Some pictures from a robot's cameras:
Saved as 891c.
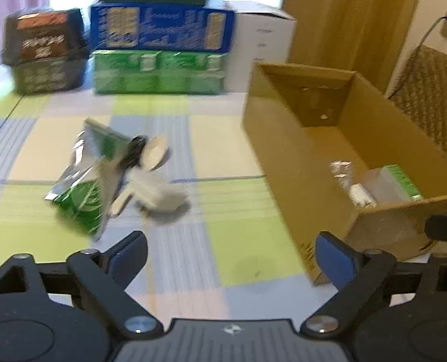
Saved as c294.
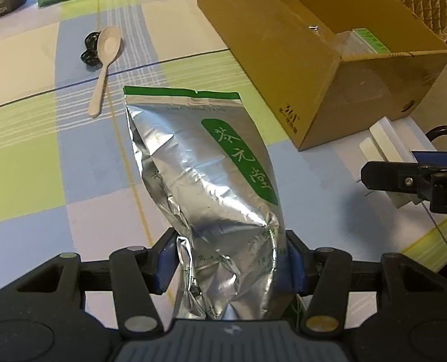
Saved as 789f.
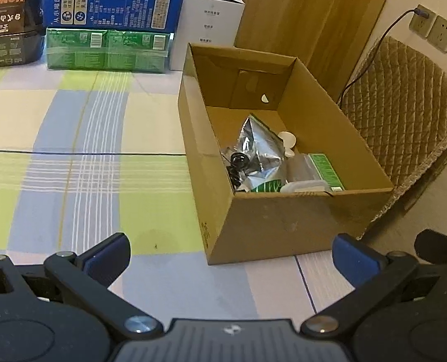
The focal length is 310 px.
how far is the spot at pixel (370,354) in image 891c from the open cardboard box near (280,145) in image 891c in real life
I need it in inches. Approximately 14.2 inches.
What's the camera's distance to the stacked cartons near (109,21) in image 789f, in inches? About 20.5 inches.
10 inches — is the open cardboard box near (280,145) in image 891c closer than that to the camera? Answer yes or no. No.
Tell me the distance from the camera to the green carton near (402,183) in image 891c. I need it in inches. It's roughly 15.9 inches from the lens.
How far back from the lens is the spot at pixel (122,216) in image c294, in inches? Somewhere near 10.7 inches.
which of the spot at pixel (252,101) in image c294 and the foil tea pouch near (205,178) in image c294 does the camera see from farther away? The spot at pixel (252,101) in image c294 is farther.
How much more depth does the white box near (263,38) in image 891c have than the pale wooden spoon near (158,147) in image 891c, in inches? by 5.0 inches
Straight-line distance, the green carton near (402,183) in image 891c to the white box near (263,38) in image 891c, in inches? Roughly 15.5 inches.
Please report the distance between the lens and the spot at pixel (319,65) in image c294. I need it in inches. The depth is 9.8 inches.
